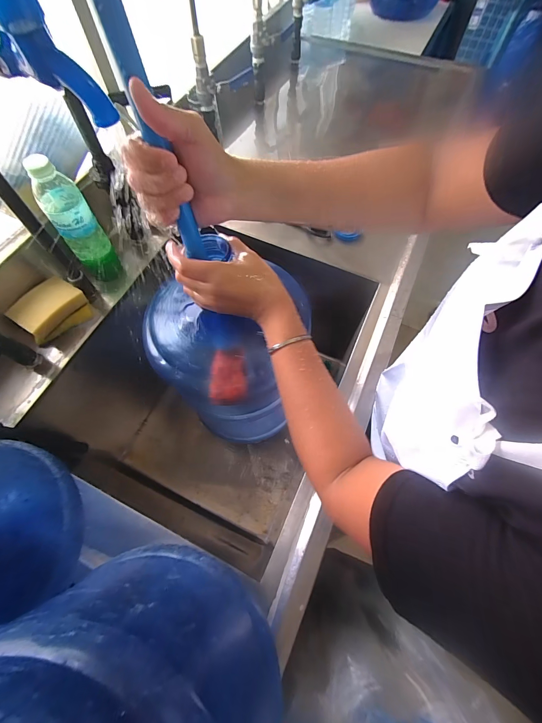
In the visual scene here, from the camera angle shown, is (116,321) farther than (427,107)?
No

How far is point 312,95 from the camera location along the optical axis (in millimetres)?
1071

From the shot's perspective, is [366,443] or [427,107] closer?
[366,443]

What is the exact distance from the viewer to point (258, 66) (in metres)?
0.751

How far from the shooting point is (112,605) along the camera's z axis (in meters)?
0.213

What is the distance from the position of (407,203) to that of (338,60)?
1.078m

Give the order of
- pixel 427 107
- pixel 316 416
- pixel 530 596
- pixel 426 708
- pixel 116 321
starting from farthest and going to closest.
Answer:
1. pixel 427 107
2. pixel 116 321
3. pixel 426 708
4. pixel 316 416
5. pixel 530 596

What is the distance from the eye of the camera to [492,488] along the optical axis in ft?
0.550

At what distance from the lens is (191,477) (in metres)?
0.742

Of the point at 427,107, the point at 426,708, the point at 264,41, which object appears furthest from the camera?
the point at 427,107

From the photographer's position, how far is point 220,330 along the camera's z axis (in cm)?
42.1

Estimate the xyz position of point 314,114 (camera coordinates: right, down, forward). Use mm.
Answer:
(163, -932, 1133)

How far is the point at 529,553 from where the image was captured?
0.140m

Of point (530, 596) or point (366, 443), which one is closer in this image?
point (530, 596)

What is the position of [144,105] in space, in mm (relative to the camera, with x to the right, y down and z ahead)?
(-97, -195, 229)

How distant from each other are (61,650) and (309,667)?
34.9cm

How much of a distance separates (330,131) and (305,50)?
405 millimetres

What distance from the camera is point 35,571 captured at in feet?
1.009

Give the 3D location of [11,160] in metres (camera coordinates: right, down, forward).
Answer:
(-0.398, -0.308, 0.460)

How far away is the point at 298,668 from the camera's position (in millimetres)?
366

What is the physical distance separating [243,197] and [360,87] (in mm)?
914

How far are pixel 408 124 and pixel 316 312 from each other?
0.591m

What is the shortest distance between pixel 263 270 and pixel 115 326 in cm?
43.5
